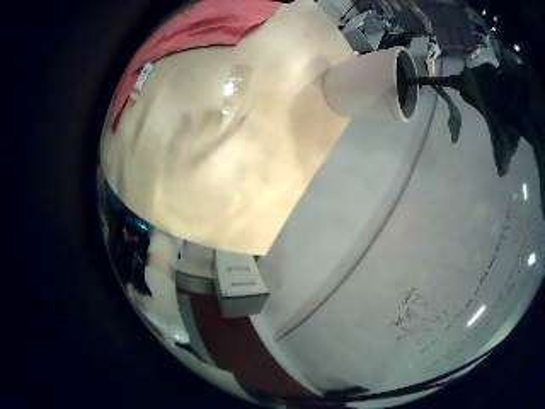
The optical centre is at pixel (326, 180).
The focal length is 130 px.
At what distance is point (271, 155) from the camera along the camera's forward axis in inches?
11.91

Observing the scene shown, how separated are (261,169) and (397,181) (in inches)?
27.24

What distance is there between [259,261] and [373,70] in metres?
1.607

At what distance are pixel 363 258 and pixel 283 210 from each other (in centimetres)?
52.8

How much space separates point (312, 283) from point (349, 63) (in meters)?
1.105

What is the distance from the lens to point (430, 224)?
0.500 metres

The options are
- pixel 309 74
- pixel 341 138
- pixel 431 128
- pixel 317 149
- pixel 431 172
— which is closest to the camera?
pixel 309 74

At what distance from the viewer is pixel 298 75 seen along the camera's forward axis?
10.31 inches

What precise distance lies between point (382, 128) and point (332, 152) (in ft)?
1.430

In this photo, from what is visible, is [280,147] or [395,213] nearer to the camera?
[280,147]

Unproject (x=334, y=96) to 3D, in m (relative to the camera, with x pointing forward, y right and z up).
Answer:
(0.300, 0.020, 0.221)

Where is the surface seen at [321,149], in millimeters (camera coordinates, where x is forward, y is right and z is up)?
(392, -18, 97)

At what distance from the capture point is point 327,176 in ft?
3.260

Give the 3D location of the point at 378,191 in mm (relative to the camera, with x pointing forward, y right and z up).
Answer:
(725, 309, -68)

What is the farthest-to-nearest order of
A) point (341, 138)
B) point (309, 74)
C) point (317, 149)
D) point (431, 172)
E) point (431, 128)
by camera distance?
point (341, 138), point (431, 128), point (431, 172), point (317, 149), point (309, 74)

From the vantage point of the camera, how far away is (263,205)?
332 millimetres

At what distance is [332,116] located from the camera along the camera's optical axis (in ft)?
1.230

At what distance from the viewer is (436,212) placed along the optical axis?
499 millimetres

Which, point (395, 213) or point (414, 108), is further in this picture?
point (395, 213)

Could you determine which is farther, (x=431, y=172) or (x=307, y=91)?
(x=431, y=172)

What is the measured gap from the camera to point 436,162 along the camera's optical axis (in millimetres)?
577

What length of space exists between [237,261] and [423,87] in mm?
2252

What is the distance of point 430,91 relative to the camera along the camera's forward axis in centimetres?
74.1
